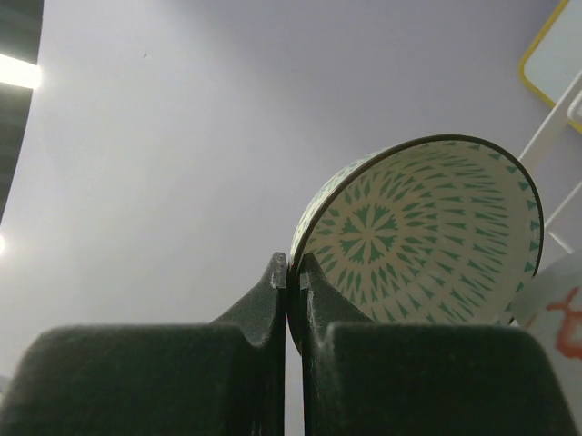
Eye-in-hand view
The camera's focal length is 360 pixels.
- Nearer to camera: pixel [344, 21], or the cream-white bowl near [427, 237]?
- The cream-white bowl near [427, 237] is closer to the camera.
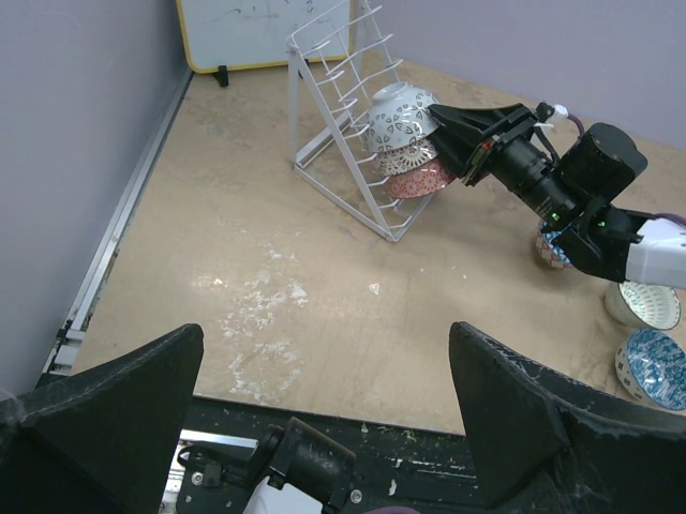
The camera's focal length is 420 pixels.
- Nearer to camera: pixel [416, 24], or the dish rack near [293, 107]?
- The dish rack near [293, 107] is closer to the camera.
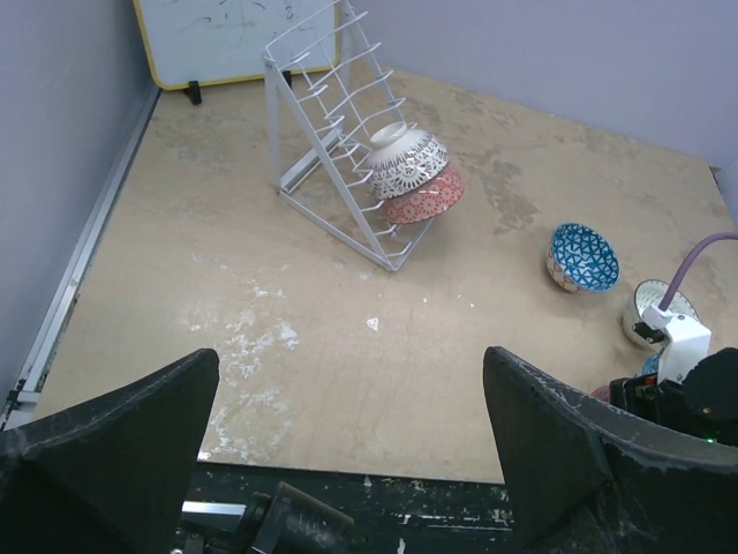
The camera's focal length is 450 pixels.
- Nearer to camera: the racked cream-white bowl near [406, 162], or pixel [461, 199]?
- The racked cream-white bowl near [406, 162] is closer to the camera.
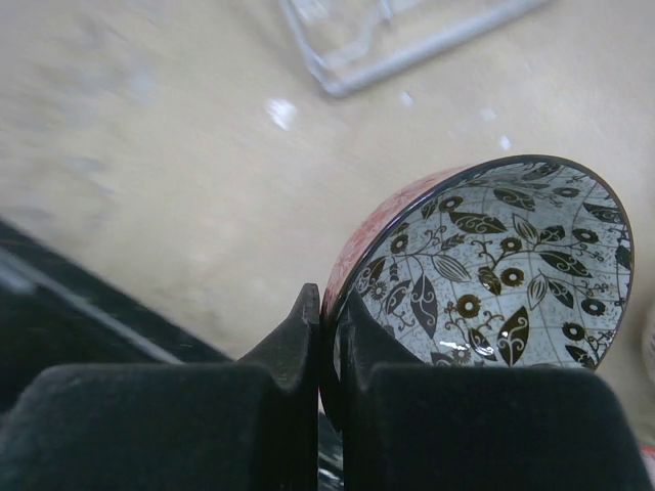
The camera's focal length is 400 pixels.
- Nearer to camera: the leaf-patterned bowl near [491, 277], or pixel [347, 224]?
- The leaf-patterned bowl near [491, 277] is closer to the camera.
